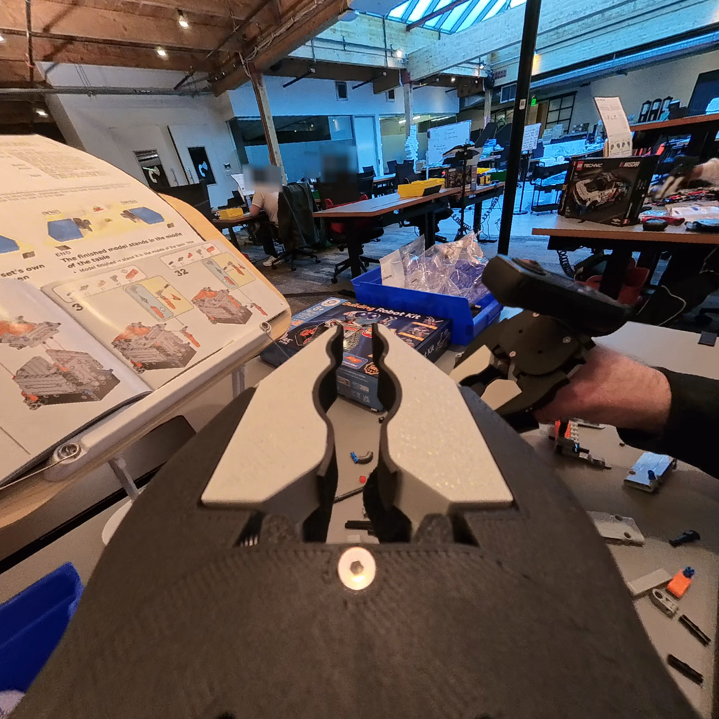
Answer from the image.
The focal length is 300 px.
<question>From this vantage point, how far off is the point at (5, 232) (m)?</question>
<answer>0.257 metres</answer>
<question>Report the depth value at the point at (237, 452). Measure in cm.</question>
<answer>7.3 centimetres</answer>
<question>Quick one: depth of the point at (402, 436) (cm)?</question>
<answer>7.8 centimetres</answer>
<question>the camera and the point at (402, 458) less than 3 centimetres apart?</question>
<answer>No</answer>
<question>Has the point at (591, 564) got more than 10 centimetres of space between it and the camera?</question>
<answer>No</answer>
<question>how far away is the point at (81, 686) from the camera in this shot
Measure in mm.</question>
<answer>38 millimetres</answer>
